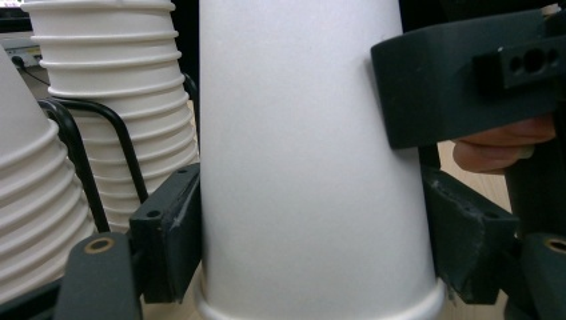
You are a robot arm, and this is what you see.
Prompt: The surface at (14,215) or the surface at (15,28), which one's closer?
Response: The surface at (14,215), it seems.

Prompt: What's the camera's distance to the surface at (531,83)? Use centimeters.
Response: Its depth is about 6.8 centimetres.

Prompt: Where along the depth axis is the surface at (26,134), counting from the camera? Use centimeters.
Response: The camera is 13.1 centimetres from the surface at (26,134).

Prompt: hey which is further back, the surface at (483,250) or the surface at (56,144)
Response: I think the surface at (56,144).

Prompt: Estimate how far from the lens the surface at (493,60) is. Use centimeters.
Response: Roughly 6.0 centimetres.

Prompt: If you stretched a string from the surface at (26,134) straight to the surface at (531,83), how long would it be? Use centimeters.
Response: My estimate is 18.7 centimetres.

